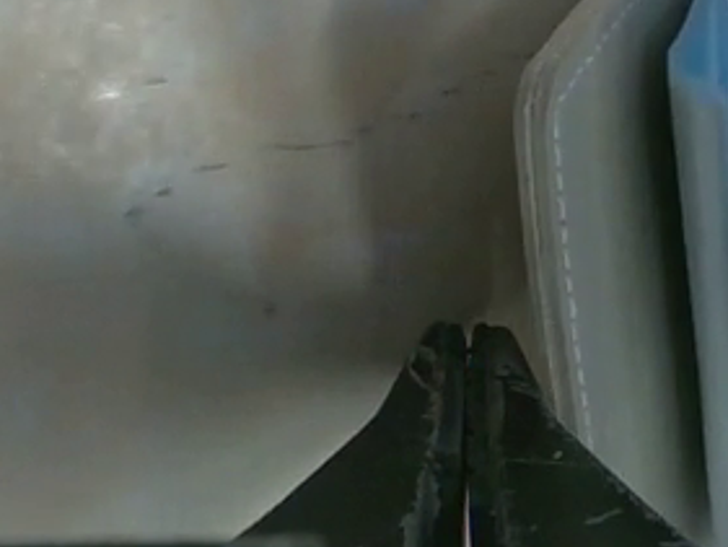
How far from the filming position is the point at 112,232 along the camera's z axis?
0.402 ft

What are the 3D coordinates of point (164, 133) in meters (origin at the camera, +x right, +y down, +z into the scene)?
(-0.021, -0.015, 0.122)

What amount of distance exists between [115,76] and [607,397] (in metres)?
0.080

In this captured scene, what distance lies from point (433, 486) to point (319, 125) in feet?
0.177

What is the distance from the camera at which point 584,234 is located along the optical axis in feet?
0.477

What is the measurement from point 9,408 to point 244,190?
0.112ft

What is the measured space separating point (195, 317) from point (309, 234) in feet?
0.055

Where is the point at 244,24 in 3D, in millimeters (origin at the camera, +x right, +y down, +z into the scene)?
(-13, -28, 124)

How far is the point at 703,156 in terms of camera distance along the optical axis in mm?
141

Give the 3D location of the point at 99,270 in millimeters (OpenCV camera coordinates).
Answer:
(-28, -1, 123)

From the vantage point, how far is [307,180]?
13.4cm

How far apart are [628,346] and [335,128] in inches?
2.10

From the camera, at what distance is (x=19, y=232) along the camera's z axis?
117 millimetres

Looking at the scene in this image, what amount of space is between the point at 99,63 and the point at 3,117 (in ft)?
0.036

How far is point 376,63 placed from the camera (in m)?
0.134

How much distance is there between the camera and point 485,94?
0.145 metres

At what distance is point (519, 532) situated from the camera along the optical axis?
0.271 feet

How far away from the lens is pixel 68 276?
12.1cm
